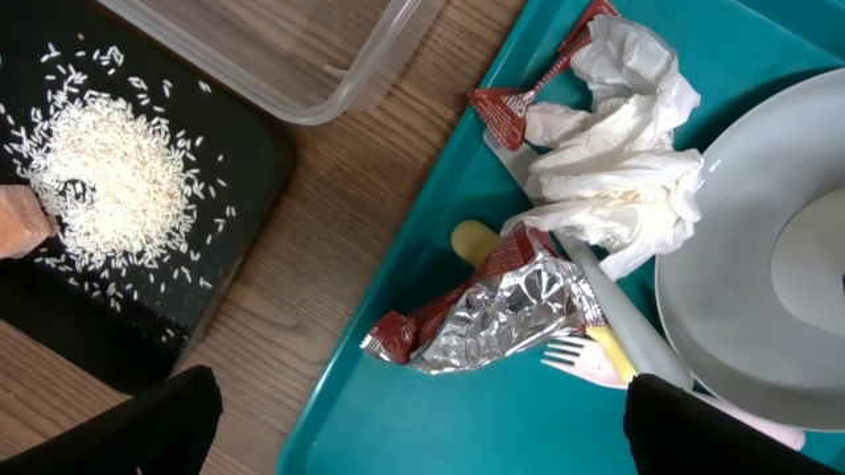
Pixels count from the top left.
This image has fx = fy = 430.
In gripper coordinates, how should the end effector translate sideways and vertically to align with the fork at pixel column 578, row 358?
Right 90mm and down 99mm.

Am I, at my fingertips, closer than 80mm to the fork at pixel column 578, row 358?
No.

